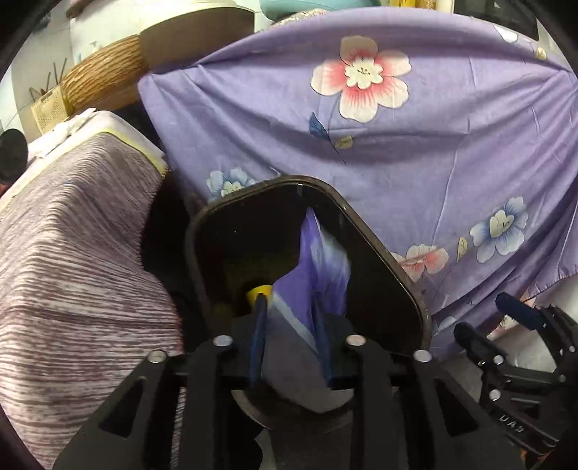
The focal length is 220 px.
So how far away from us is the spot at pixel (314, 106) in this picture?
about 31.3 cm
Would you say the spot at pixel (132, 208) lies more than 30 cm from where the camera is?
no
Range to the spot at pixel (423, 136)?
about 27.0 cm
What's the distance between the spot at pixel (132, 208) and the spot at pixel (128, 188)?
about 1.5 cm
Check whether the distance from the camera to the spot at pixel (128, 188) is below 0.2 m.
yes
